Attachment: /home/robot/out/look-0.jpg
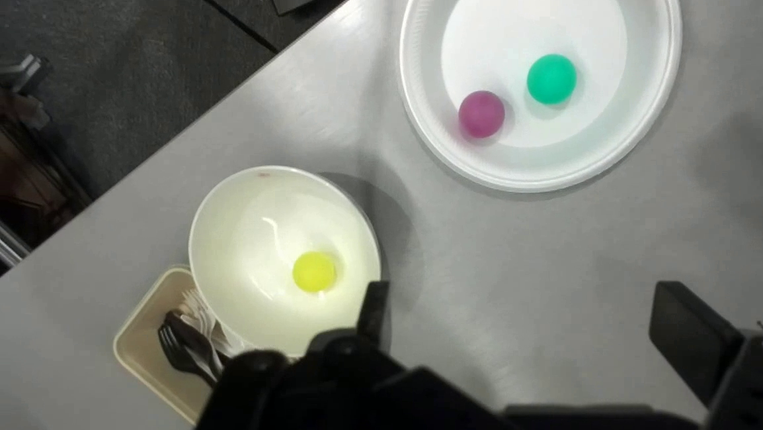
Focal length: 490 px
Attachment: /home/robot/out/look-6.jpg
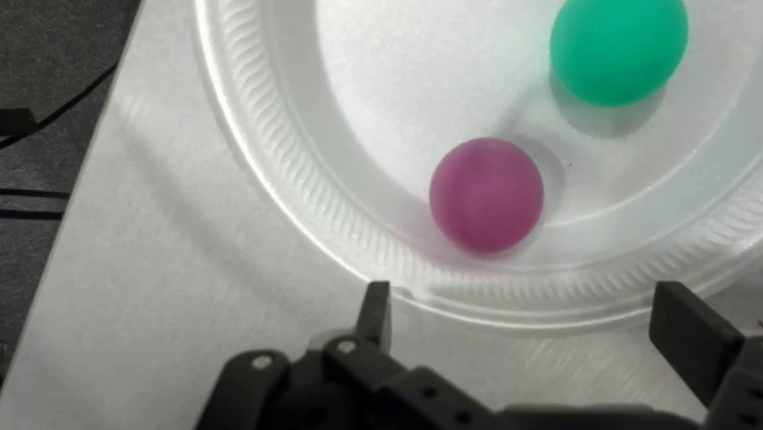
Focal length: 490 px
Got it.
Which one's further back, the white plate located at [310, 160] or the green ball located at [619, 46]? the white plate
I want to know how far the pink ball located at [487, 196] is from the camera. about 0.162 metres
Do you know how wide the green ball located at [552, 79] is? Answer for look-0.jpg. about 0.040 metres
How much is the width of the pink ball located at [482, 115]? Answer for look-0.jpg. about 0.039 metres
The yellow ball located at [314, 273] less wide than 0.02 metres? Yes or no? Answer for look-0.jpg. no
